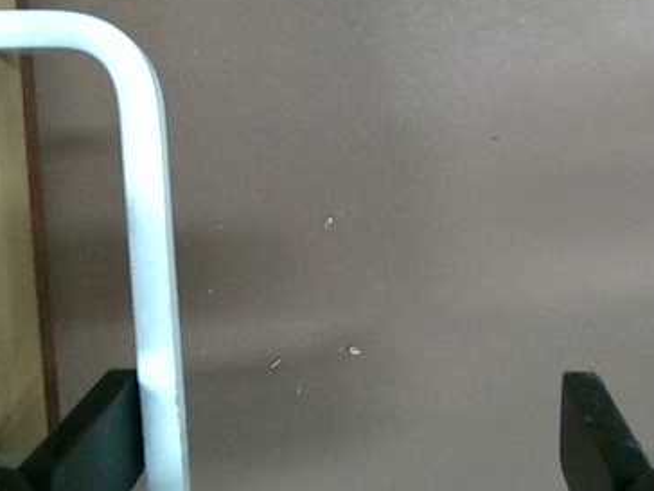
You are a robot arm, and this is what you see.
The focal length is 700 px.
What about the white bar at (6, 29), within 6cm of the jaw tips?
nope
